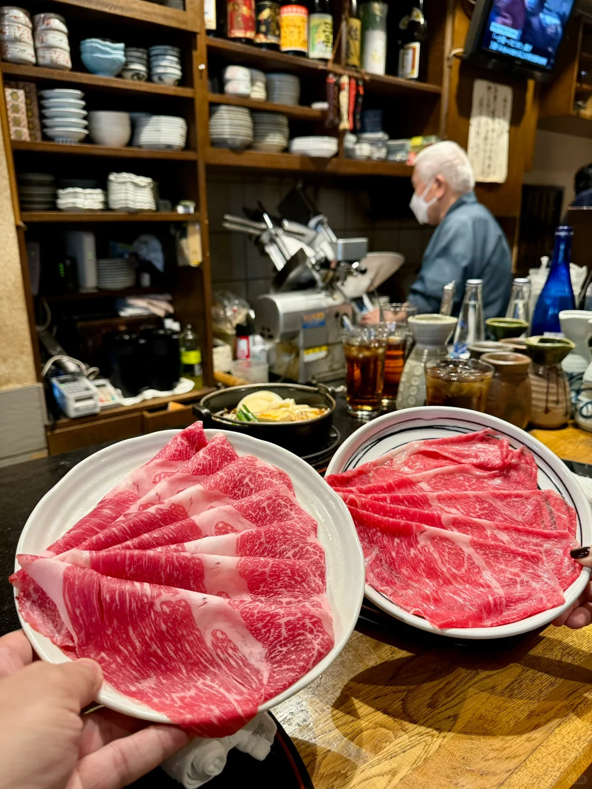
Question: Does the paper note on wall measure less than 6.2cm from side to side? (yes/no)
Answer: no

Question: width of the white plate of sliced beef located at [192, 577]? I need it in cm.
Answer: roughly 25.0cm

Question: How long is the glass of iced tea located at [396, 347], as best you can tell? I need it in cm.
Answer: roughly 15.2cm

Question: What is the depth value of the blue glass bottle located at [556, 287]? I need it in cm.
Answer: roughly 114.3cm

Question: Quick one: the thinly sliced wagyu beef located at [187, 644] or the glass of iced tea located at [396, 347], which is farther out from the camera?
Answer: the glass of iced tea

Question: The paper note on wall and the white plate of sliced beef located at [192, 577]: which is further from the camera?
Answer: the paper note on wall

